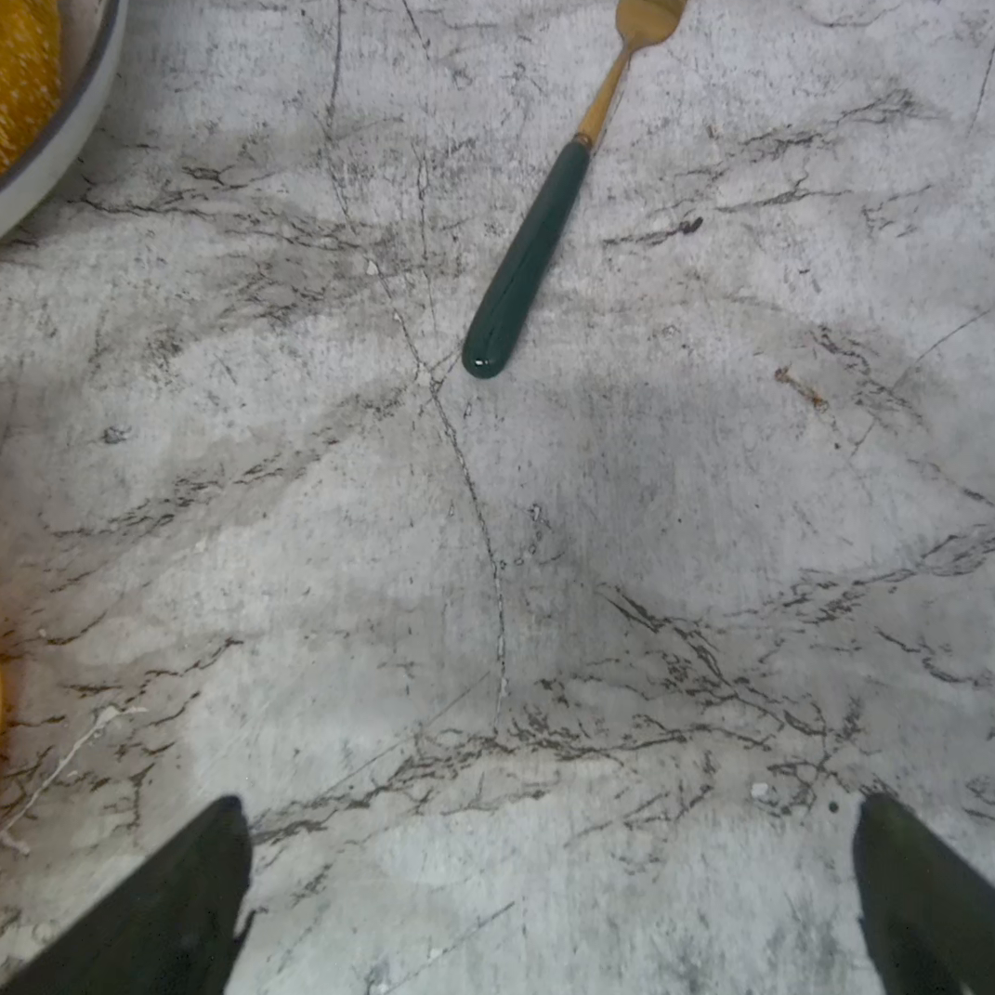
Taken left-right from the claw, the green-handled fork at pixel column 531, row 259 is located 0.9 centimeters to the left.
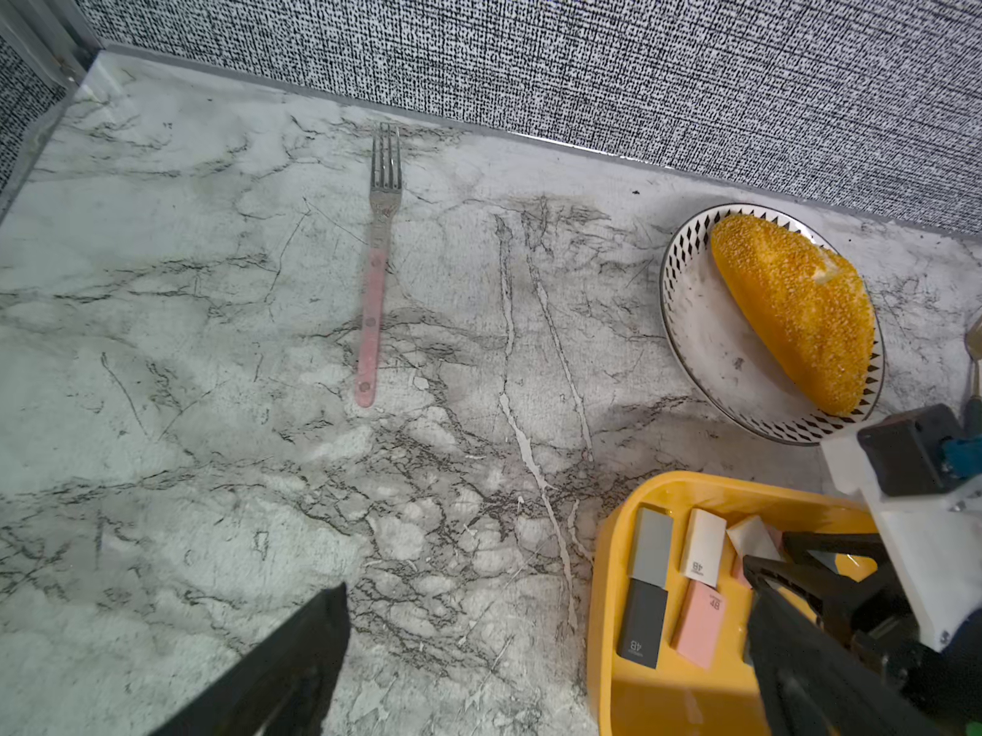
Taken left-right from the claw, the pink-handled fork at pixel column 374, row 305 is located 11.9 centimeters to the left.
